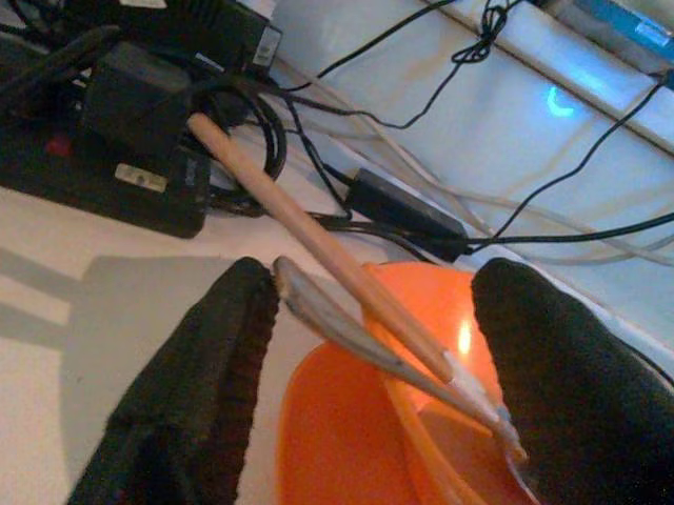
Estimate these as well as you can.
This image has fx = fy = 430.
Operator: how far away is the wooden chopstick at (315, 247) from the camera in this shot
Give it in cm. Leave out the unit.
Robot: 12.3
Operator: Need to know the nearer one: the spot at pixel (487, 21) or the spot at pixel (99, 180).
Robot: spot at pixel (99, 180)
Operator: depth from camera for the spot at pixel (138, 235)
Give it in cm. Leave out the unit.
Robot: 22.4
